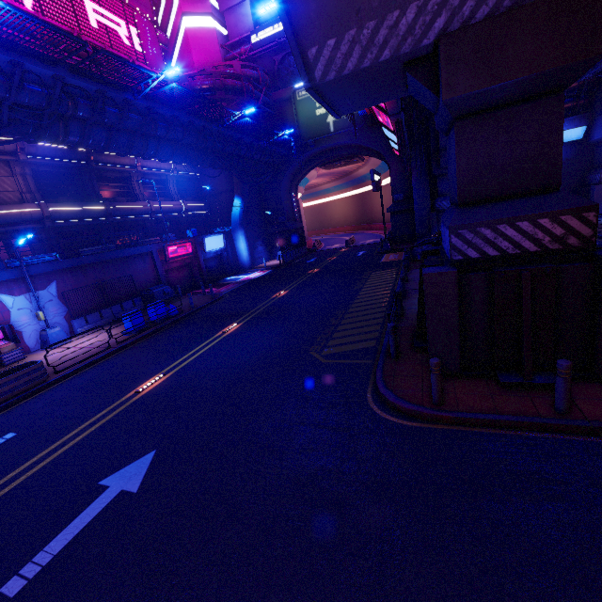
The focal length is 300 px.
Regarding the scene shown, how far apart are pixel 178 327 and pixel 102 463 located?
10571 mm

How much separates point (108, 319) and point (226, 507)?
63.6ft

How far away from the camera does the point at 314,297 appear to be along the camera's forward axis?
18.1m

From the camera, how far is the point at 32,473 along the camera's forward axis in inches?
281

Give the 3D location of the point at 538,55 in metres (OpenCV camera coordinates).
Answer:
(4.48, -4.62, 5.68)

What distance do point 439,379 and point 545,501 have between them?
96.1 inches

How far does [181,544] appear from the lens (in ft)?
15.8

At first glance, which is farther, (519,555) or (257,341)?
(257,341)

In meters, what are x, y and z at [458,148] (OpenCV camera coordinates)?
(3.60, -3.49, 6.87)

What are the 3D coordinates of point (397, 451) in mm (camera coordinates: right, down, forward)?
(1874, 2917, 5852)

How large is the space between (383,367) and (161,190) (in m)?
34.6

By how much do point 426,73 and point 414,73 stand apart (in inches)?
10.6

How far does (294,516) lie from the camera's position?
4.93 m

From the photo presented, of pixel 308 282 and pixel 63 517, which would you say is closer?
pixel 63 517

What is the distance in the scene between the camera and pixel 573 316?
6.43 m

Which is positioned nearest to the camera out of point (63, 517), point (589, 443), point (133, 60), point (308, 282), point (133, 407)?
point (589, 443)

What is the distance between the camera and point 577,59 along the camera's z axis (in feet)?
18.1

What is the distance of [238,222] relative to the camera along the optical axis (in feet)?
111

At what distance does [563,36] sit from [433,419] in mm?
7686

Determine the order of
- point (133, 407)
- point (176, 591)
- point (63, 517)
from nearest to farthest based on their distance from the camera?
point (176, 591) < point (63, 517) < point (133, 407)

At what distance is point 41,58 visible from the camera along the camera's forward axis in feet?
39.8

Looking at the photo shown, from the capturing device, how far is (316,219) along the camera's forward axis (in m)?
77.2

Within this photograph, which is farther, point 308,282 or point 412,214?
point 412,214
